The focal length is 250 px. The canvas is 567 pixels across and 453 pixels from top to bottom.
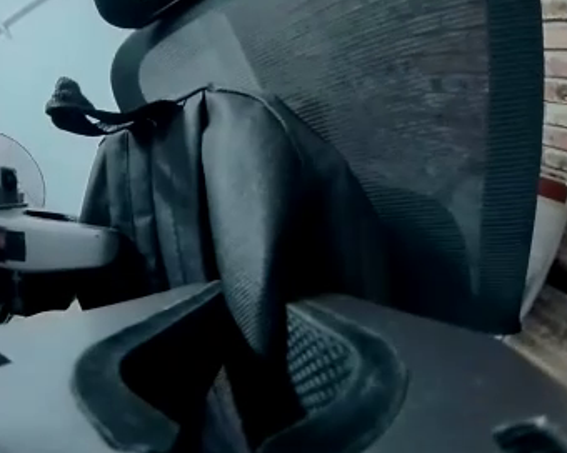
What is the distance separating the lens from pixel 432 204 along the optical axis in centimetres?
20.8

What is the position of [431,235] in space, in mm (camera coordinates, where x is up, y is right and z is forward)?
(-14, 133, 221)

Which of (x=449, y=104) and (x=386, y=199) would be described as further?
(x=386, y=199)

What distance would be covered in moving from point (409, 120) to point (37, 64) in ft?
7.21

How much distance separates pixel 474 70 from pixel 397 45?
0.06 m

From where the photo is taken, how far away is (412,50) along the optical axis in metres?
0.15

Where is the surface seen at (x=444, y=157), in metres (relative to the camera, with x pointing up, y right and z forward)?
(0.049, 0.133, 0.187)

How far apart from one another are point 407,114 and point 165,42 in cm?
29.9

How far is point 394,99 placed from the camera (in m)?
0.18

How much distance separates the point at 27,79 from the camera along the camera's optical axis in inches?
39.92

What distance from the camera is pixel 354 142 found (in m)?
0.21

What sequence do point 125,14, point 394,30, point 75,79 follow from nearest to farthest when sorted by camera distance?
point 394,30 < point 125,14 < point 75,79

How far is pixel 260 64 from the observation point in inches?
8.28

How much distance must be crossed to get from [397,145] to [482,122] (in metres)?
0.07

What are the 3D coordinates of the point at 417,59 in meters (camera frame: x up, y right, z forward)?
(0.119, 0.108, 0.155)

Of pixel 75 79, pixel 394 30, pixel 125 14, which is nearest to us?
pixel 394 30

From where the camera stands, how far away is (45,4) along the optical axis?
0.81m

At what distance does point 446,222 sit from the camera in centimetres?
21.0

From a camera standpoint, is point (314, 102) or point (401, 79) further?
point (314, 102)

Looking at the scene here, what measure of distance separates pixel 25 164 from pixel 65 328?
2.14 metres

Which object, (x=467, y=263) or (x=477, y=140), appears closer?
(x=477, y=140)

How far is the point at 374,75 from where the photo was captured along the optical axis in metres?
0.17

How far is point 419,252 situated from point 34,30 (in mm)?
2333
